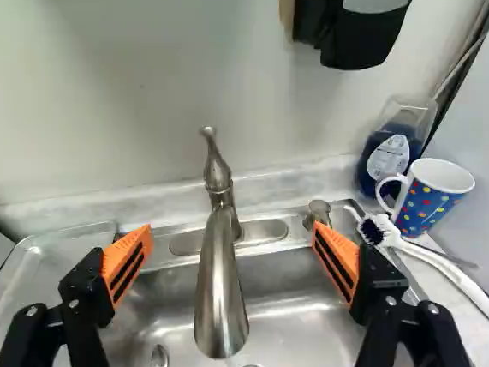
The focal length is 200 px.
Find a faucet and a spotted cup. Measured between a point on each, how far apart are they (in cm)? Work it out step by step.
Faucet: pixel (221, 296), depth: about 18.3 cm
Spotted cup: pixel (434, 199), depth: about 32.8 cm
Offset in the image plane: about 34.9 cm
Depth offset = 32.8 - 18.3 = 14.5 cm
Straight-line distance = sqrt(offset in the image plane^2 + depth offset^2) = sqrt(34.9^2 + 14.5^2) = 37.8 cm
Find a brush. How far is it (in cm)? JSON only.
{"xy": [415, 254], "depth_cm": 36.5}
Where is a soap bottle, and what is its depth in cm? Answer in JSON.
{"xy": [394, 148], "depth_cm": 37.4}
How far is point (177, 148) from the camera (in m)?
0.416
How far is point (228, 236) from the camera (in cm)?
22.5
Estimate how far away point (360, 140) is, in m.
0.455
